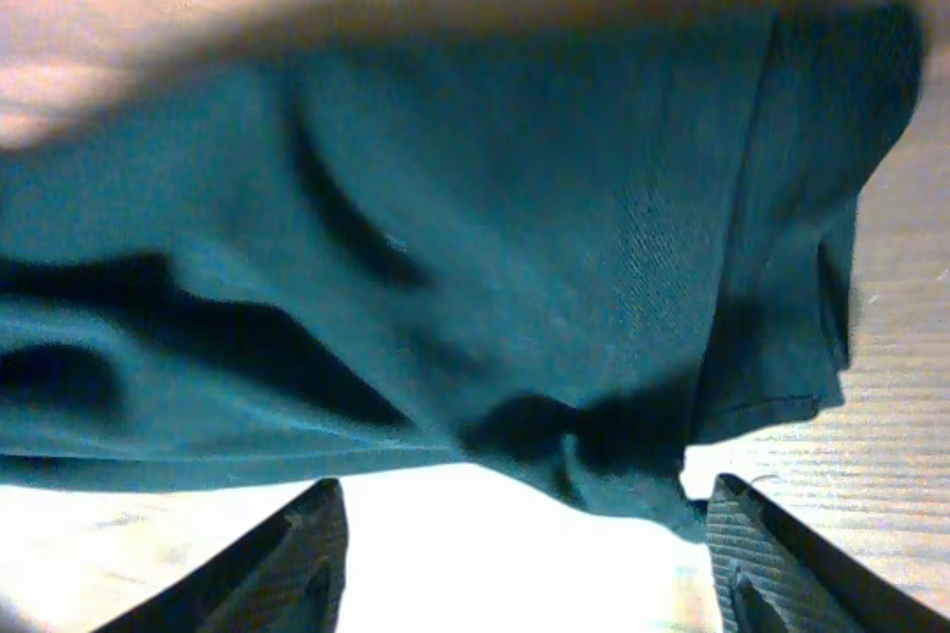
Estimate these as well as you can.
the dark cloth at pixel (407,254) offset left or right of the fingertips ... 2.8 cm to the left.
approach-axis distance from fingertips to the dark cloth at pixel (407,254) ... 5.6 cm.
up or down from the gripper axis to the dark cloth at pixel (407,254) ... Up.
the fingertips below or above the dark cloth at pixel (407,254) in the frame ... Below.
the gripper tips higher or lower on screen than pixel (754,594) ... Higher.
